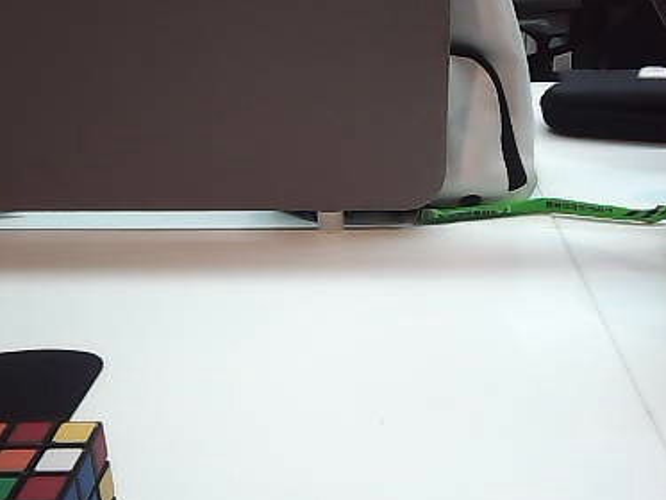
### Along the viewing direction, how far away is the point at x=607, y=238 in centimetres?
69.9

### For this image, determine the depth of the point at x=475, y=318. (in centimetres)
55.9

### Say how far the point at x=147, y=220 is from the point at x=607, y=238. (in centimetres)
42.1

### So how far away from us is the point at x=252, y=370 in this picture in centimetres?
50.0

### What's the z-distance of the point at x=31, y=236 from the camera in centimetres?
74.7

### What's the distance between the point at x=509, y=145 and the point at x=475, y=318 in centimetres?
25.8

